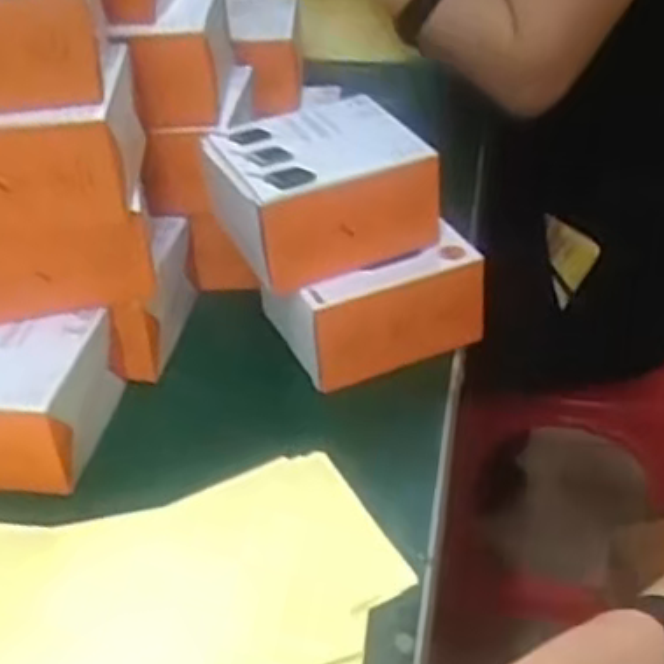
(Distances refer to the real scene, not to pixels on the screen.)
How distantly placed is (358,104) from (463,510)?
2.791 feet

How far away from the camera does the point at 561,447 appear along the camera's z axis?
4.507ft

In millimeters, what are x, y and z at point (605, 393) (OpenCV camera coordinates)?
(289, 65, 1093)

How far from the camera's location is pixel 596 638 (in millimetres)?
353

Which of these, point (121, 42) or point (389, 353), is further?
point (389, 353)

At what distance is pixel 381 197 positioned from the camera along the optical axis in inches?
23.18

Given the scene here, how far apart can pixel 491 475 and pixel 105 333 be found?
85.2 cm

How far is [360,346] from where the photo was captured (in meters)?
0.615

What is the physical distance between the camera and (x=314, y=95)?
0.799 metres

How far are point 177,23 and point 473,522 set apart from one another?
0.942 m

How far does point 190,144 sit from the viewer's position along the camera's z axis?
63.4cm

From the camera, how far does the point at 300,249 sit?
0.594 meters

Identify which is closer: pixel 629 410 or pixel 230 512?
pixel 230 512

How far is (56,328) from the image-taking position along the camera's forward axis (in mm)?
582

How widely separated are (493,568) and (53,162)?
1055 millimetres

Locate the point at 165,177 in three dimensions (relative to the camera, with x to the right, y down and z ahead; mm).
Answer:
(-106, -98, 655)

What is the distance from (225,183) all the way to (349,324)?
0.357 feet

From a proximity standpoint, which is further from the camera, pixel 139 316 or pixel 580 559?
pixel 580 559

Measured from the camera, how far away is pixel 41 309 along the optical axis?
23.29 inches

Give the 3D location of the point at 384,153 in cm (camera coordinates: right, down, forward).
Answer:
(3.1, -10.4, 60.1)

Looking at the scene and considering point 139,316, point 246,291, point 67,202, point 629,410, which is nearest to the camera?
point 67,202

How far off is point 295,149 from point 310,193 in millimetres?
49

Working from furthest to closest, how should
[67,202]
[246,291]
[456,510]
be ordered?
1. [456,510]
2. [246,291]
3. [67,202]
